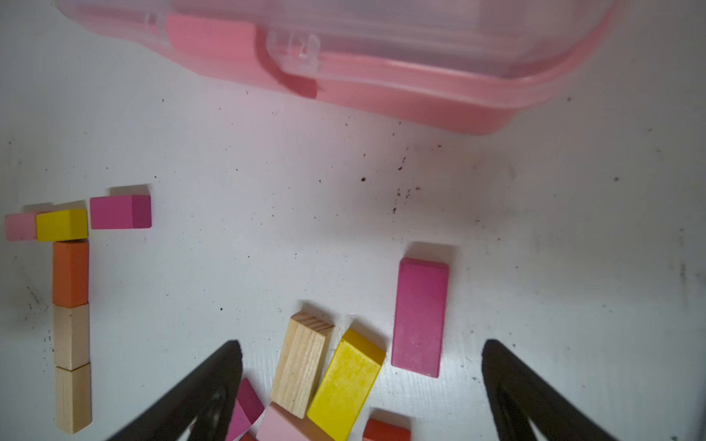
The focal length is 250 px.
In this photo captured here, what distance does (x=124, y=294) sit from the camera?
0.24 m

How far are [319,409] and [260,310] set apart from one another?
7.8 centimetres

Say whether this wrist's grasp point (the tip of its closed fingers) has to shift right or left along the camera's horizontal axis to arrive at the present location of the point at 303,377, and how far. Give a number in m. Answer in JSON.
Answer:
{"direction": "left", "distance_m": 0.037}

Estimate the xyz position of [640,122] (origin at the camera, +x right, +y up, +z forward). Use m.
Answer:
(0.147, 0.046, 0.128)

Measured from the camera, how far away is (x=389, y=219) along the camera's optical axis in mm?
165

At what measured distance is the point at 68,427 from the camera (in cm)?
24.8

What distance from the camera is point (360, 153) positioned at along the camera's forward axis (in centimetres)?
17.0

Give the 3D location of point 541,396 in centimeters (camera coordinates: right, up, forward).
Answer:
(5.2, -4.7, 6.9)

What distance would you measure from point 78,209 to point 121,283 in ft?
0.31

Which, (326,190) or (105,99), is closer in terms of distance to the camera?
(326,190)

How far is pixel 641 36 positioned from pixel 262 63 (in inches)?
7.47

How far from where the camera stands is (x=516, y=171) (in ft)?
0.47

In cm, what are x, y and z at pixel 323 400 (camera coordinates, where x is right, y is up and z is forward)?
(-2.3, -11.4, 16.5)

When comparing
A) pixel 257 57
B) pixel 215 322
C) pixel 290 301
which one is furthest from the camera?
pixel 215 322

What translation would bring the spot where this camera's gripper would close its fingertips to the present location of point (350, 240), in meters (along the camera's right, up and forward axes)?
(-0.005, 0.036, 0.077)

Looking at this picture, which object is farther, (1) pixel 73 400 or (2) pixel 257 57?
(1) pixel 73 400

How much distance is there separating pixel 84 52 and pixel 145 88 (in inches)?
3.98

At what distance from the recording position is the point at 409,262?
14.9 centimetres

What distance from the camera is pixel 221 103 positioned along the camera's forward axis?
204mm

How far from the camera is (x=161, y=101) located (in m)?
0.22

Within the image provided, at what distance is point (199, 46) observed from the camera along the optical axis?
0.10 metres

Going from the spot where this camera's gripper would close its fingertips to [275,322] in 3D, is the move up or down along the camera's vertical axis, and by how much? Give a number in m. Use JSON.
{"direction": "down", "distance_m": 0.025}

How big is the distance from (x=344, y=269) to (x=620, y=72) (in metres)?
0.19

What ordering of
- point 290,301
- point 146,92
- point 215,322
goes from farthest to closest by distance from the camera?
point 146,92 > point 215,322 > point 290,301

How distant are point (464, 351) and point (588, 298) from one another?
2.83 inches

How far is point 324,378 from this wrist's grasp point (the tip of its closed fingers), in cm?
8.8
